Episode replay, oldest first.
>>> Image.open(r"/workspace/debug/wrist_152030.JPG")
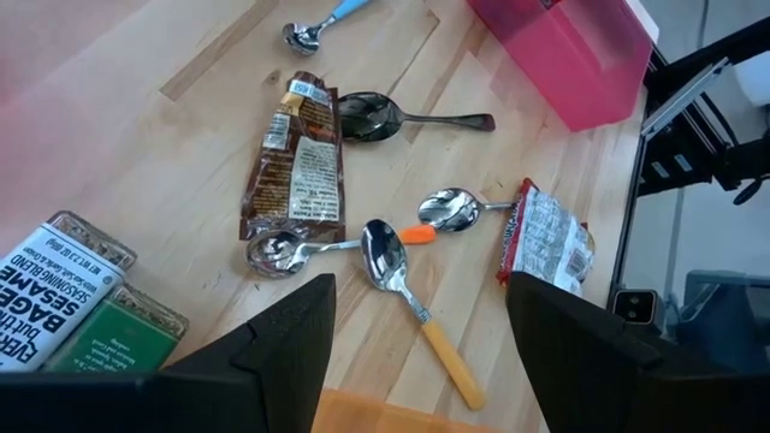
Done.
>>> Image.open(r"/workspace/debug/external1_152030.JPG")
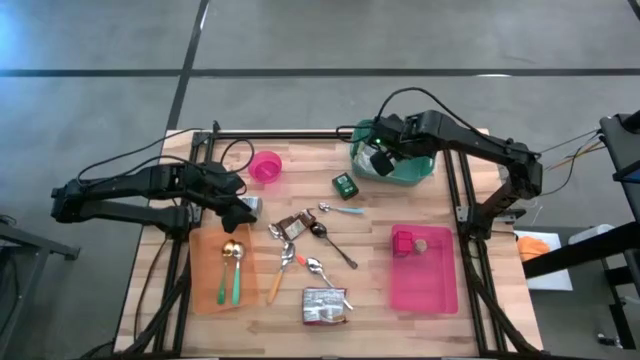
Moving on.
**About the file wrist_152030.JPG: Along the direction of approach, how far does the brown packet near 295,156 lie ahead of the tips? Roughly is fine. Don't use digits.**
nineteen centimetres

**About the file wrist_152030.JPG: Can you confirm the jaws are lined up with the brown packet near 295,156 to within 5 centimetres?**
no

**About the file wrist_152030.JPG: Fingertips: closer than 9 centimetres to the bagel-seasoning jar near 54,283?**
no

